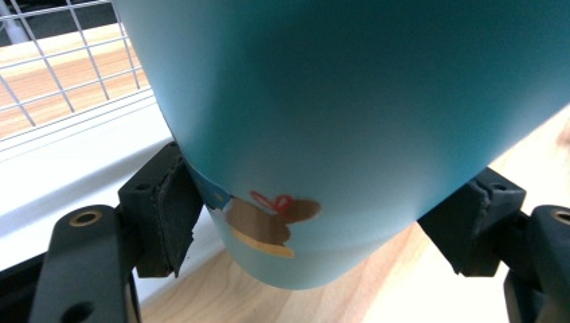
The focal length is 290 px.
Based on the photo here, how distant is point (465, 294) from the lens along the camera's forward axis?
18.2cm

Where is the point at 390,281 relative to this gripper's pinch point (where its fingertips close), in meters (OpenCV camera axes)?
(0.056, 0.067, 0.067)

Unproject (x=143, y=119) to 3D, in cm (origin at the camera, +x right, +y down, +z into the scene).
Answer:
(-10.9, -3.3, 22.4)

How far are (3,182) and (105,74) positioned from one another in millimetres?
142

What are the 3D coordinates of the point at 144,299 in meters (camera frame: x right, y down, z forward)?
(-0.074, 0.072, 0.152)

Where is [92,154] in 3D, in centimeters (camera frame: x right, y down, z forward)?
(-13.1, -0.5, 19.6)

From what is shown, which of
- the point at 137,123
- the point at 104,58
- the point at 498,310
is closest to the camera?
the point at 498,310

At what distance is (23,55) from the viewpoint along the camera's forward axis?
28.6cm

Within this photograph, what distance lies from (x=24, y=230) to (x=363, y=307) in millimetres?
194

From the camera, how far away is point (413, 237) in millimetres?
203

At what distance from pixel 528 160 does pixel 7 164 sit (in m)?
0.42

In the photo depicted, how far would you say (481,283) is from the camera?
189mm

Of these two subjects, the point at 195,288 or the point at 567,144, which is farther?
the point at 567,144

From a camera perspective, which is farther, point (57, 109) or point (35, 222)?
point (57, 109)

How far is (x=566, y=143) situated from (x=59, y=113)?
491 millimetres

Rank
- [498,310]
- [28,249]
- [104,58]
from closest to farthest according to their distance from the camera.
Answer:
[28,249], [498,310], [104,58]

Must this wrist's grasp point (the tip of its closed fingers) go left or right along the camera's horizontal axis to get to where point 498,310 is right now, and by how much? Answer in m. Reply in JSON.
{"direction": "right", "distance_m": 0.123}

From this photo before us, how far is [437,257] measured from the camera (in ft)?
0.64

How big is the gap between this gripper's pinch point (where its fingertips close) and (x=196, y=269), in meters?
0.10

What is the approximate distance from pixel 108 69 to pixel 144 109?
9.7cm

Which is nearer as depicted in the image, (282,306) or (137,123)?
(282,306)

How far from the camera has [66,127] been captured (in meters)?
0.21

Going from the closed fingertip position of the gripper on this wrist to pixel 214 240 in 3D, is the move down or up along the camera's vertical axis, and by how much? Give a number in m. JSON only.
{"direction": "down", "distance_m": 0.040}

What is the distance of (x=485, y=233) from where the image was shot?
0.07 metres

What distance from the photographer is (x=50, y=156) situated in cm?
19.1

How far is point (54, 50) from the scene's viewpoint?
0.30 metres
